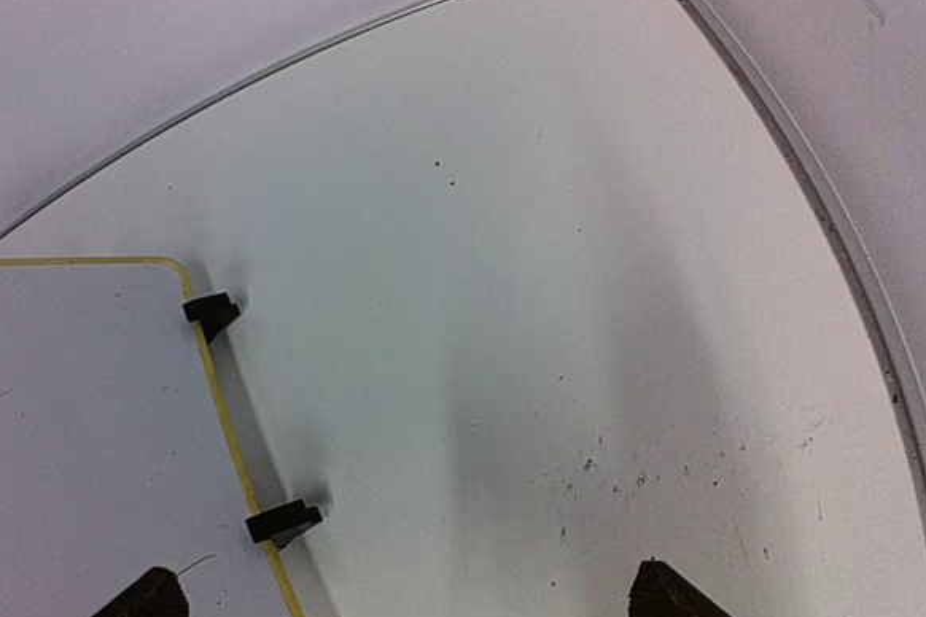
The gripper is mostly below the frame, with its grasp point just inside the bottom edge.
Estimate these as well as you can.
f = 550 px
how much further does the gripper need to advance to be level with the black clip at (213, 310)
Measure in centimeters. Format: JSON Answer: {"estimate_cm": 26.0}
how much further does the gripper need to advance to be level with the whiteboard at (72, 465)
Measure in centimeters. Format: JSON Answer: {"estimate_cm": 11.8}
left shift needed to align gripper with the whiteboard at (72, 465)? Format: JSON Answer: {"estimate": true}
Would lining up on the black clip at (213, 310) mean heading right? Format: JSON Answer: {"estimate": false}
